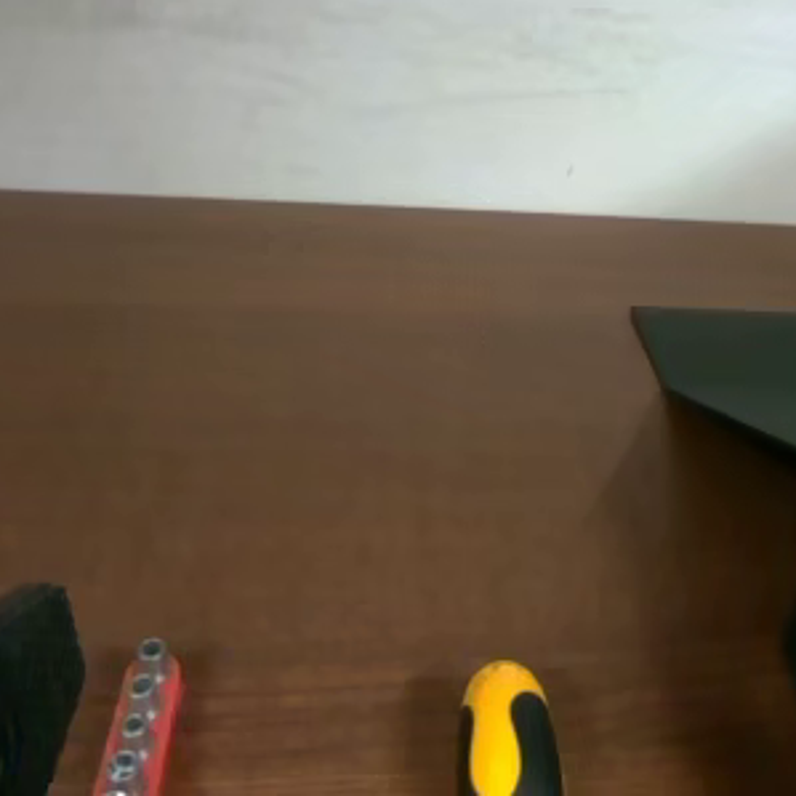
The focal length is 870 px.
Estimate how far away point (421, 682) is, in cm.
28.7
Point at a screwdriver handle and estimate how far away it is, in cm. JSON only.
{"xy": [509, 754], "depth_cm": 23.4}
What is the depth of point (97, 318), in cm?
46.2
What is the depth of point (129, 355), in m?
0.435
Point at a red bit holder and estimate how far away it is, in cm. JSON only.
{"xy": [145, 728], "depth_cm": 24.4}
